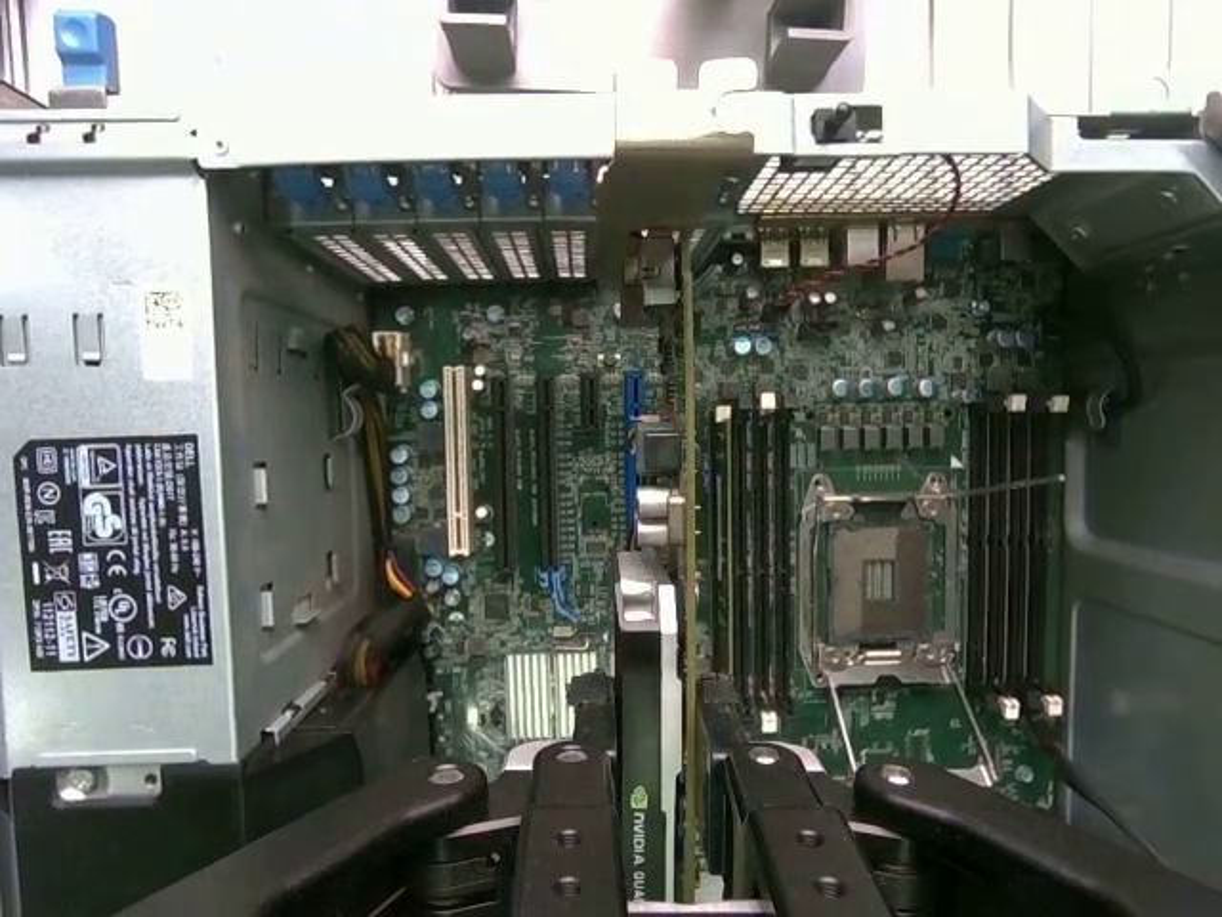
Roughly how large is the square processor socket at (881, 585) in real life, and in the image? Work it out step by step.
True size ≈ 5.7 cm
Endpoints: (881, 524), (881, 642)
Size in pixels = 642 − 524 = 118 px
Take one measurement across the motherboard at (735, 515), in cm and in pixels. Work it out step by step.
True size ≈ 31.4 cm
Endpoints: (394, 515), (1056, 515)
Size in pixels = 1056 − 394 = 662 px
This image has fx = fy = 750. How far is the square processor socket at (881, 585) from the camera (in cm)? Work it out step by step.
Depth = focal length × true size / size in pixels = 750 × 5.7 / 118 = 36.2 cm
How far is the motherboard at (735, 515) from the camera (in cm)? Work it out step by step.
Depth = focal length × true size / size in pixels = 750 × 31.4 / 662 = 35.6 cm
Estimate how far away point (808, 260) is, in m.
0.335
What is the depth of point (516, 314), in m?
0.348
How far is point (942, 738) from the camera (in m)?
0.365
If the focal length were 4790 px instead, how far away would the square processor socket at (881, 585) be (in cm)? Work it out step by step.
Depth = focal length × true size / size in pixels = 4790 × 5.7 / 118 = 231.4 cm
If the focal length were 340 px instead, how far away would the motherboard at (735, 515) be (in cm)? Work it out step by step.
Depth = focal length × true size / size in pixels = 340 × 31.4 / 662 = 16.1 cm
